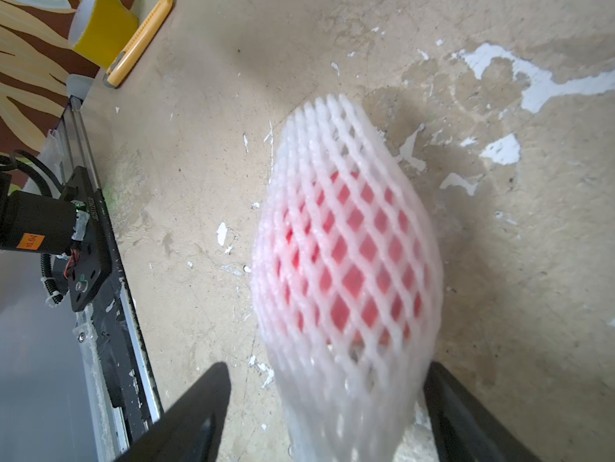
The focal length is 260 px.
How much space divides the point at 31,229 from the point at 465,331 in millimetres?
415

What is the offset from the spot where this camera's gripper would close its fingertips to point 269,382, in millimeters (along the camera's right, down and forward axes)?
(-31, 38, 70)

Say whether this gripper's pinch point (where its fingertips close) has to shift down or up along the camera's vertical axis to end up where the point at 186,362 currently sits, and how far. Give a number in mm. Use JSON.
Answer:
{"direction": "down", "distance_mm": 46}

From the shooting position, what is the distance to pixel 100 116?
16.29 inches

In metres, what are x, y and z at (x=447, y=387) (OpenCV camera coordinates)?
(0.043, 0.045, 0.077)

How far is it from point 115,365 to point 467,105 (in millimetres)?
349

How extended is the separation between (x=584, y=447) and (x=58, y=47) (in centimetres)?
73.1

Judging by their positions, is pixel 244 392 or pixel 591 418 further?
pixel 244 392

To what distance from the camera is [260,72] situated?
22.4cm

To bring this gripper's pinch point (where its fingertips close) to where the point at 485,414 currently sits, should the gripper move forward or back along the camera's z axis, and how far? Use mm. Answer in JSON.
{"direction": "back", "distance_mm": 29}

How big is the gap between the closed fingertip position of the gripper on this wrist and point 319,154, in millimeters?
78

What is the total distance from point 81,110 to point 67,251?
0.272 m

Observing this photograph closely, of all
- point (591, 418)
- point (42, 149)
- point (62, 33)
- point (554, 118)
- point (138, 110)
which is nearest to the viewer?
point (591, 418)

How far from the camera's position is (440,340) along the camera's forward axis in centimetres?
11.7

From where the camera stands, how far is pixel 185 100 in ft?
0.932

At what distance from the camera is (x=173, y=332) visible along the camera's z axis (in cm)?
22.6

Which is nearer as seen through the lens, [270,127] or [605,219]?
[605,219]

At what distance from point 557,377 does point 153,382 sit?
0.896 feet

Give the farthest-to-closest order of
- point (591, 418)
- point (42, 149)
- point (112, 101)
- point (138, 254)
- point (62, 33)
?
point (42, 149) → point (62, 33) → point (112, 101) → point (138, 254) → point (591, 418)

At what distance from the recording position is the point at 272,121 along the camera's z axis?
0.672 ft

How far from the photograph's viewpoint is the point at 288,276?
0.086 meters

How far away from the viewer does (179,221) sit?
0.250m

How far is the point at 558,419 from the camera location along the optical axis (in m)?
0.091

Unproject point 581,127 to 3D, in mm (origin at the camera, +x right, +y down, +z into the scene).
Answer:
(115, -40, 100)

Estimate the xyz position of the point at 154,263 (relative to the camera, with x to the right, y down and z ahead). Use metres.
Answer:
(-0.146, 0.029, 0.261)

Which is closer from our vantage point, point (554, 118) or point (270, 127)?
point (554, 118)

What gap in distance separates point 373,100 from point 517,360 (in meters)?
0.144
